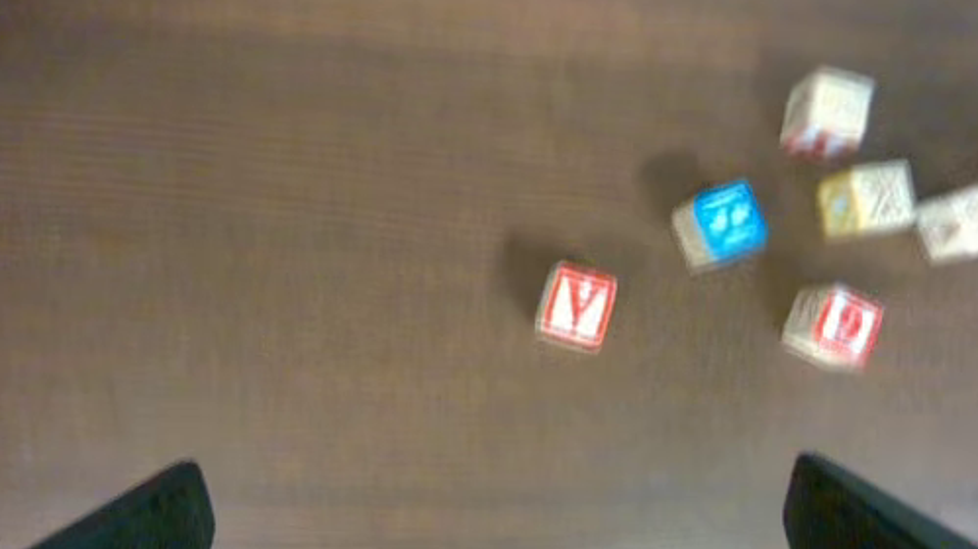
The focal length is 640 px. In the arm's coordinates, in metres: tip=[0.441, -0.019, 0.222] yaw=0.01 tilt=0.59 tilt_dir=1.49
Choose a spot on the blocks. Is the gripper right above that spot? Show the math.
Blocks: pixel (720, 224)
Where the gripper would land: (471, 395)
Error right in the image: about 0.119 m
Error up in the image: about 0.086 m
Image right, in the arm's axes = (cos(yaw), sin(yaw)) = (cos(0.01), sin(0.01)) = (1.000, 0.010)
Image up, in the arm's axes = (-sin(yaw), cos(yaw)) = (-0.010, 1.000)
Move = error right * image right + error up * image up = 0.119 * (1.000, 0.010) + 0.086 * (-0.010, 1.000) = (0.118, 0.087) m
New position = tip + move = (0.441, -0.019) + (0.118, 0.087) = (0.559, 0.068) m
Length of the move = sqrt(0.118^2 + 0.087^2) = 0.147 m
Lined up (within 0.02 m)? 0.147 >= 0.02, so no
